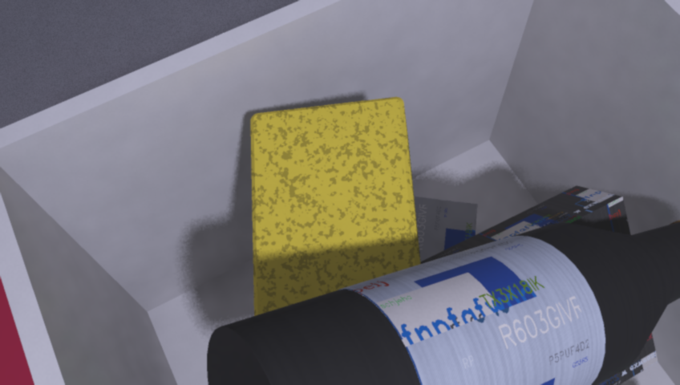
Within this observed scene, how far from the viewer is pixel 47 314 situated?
24.1 centimetres

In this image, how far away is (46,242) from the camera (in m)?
0.286

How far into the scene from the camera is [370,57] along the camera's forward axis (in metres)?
0.341

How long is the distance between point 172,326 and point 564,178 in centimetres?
28.1

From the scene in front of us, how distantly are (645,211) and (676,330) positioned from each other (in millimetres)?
81

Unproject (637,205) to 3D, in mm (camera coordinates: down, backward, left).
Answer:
(7, -373, -168)

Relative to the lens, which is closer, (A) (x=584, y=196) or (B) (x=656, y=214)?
(A) (x=584, y=196)

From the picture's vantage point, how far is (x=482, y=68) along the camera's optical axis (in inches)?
16.18

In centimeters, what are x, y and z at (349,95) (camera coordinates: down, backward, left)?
(-5.3, -36.1, -0.5)

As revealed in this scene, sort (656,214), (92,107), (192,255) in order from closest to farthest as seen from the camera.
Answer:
1. (92,107)
2. (656,214)
3. (192,255)

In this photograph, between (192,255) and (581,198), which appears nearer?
(581,198)

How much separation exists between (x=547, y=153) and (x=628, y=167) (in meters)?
0.078

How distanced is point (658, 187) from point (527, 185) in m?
0.141

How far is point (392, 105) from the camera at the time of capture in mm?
284

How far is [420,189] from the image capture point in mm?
493

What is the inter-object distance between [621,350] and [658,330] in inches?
8.49

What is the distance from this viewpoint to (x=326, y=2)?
294 millimetres

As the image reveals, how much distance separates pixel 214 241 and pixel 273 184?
6.08 inches

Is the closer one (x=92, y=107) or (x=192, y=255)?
(x=92, y=107)

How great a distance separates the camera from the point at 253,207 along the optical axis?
0.921 ft

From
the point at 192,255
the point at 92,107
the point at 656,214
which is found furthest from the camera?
the point at 192,255

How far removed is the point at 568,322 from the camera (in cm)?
20.9

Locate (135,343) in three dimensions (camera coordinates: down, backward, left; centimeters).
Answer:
(8.4, -36.8, 11.3)
